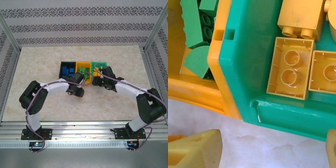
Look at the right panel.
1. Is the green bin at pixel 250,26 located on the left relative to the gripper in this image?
yep
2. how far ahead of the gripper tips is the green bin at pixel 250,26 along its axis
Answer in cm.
4.6 centimeters
